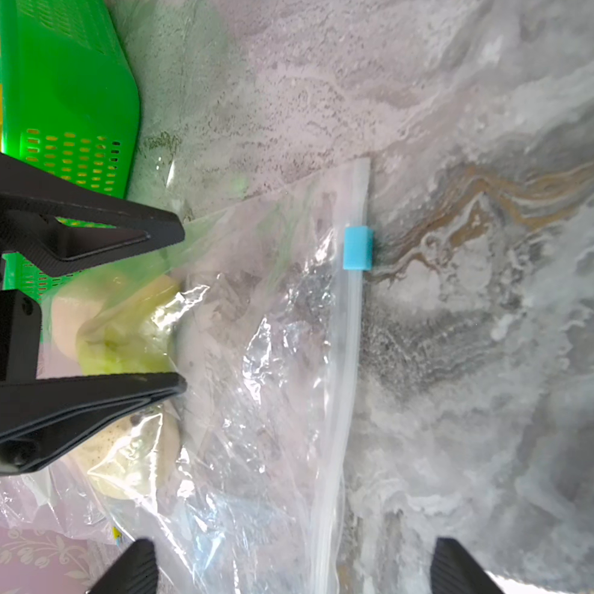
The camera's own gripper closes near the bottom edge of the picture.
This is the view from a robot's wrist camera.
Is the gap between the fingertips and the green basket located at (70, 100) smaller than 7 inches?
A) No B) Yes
A
